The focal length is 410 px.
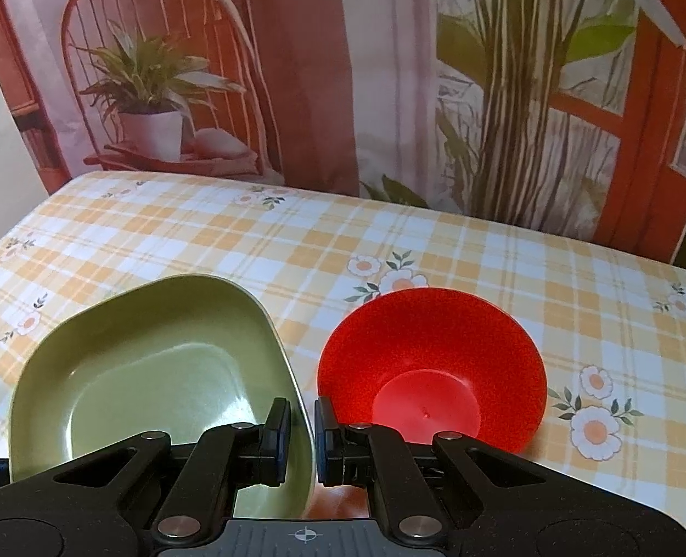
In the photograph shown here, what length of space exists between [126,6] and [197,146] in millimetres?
252

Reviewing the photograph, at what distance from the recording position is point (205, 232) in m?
0.396

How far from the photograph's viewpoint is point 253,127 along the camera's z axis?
517 mm

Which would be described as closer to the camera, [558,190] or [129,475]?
[129,475]

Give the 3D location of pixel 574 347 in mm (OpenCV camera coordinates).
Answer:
(172, 47, 265)

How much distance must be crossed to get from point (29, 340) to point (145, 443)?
0.337 meters

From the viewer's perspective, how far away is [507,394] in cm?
21.4

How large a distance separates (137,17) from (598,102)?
0.570 metres

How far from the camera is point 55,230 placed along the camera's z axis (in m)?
0.441

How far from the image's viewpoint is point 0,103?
738mm

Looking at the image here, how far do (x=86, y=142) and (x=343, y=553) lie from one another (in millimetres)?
855

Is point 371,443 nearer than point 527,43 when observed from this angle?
Yes

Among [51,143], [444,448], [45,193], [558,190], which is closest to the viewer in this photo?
[444,448]

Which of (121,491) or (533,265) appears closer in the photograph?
(121,491)

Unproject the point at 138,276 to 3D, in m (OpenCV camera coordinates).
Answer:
(-0.192, -0.004, 0.354)

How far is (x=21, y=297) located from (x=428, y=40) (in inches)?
19.87

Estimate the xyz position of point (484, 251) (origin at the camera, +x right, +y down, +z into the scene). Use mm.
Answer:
(126, -25, 349)

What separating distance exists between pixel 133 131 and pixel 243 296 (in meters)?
0.583

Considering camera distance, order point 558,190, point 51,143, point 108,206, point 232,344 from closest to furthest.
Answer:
1. point 232,344
2. point 558,190
3. point 108,206
4. point 51,143

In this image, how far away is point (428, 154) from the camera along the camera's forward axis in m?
0.444

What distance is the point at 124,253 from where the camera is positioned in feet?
1.255

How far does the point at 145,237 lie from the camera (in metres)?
0.401

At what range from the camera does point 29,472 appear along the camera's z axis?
12.7cm
